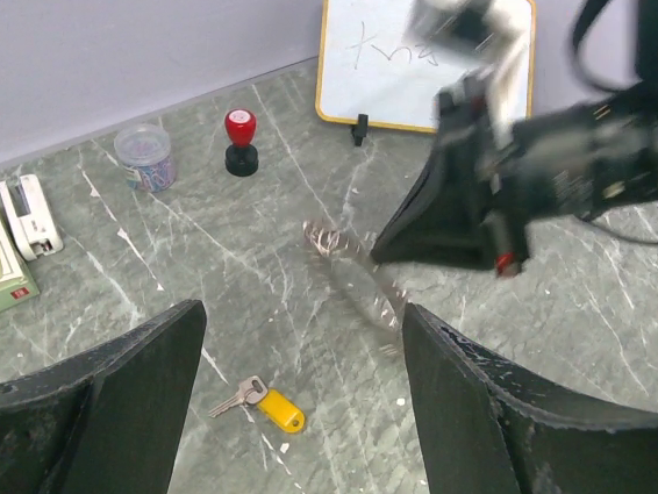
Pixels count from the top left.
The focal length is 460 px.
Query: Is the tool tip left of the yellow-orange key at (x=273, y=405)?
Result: no
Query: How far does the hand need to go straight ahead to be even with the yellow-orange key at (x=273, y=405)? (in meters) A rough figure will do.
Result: 0.07 m.
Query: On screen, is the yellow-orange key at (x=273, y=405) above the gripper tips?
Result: No.
